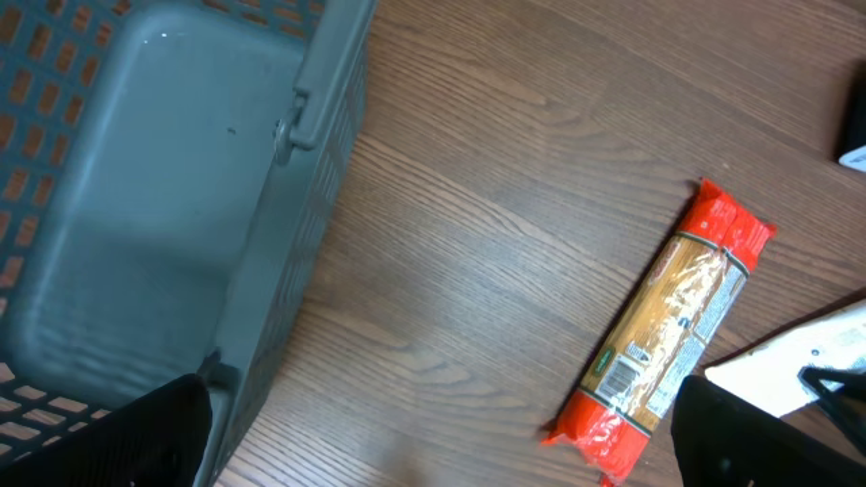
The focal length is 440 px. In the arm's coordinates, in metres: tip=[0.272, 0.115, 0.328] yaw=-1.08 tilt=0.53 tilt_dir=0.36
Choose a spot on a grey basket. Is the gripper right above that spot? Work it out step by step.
Grey basket: pixel (176, 154)
Where the gripper would land: (406, 302)
Gap right in the image ≈ -0.219 m
Gap up in the image ≈ 0.137 m
Image right, in the arm's axes = (cos(yaw), sin(yaw)) = (cos(-1.08), sin(-1.08)) = (0.471, -0.882)
Image up, in the arm's axes = (-sin(yaw), cos(yaw)) = (0.882, 0.471)
Move = gap right × image right + gap up × image up = -0.219 × (0.471, -0.882) + 0.137 × (0.882, 0.471) = (0.018, 0.258) m
Goal = tip + move = (0.272, 0.115) + (0.018, 0.258) = (0.290, 0.373) m
Distance to move = √(0.018² + 0.258²) = 0.259 m
Lined up (within 0.02 m)? 0.259 ≥ 0.02, so no
